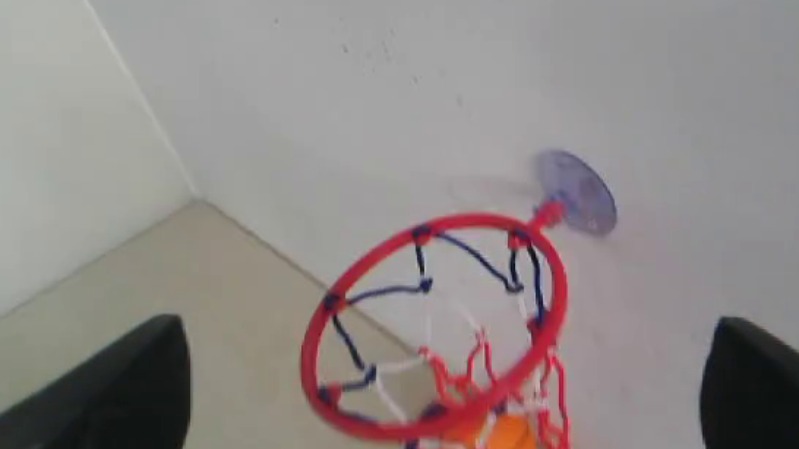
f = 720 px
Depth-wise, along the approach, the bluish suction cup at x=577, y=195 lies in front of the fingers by 0.153 m.
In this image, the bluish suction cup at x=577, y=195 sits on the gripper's right.
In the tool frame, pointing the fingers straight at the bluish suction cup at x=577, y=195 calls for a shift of 0.049 m to the right and 0.031 m down.
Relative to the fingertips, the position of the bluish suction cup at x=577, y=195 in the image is higher.
